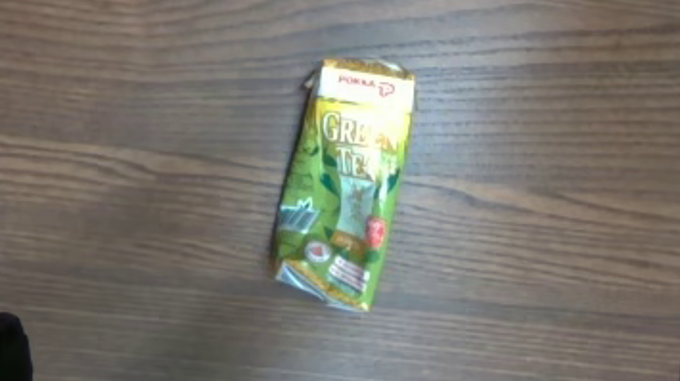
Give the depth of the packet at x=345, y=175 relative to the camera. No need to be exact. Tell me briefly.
Around 34 cm.
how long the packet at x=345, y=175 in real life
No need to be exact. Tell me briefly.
Looks like 13 cm.
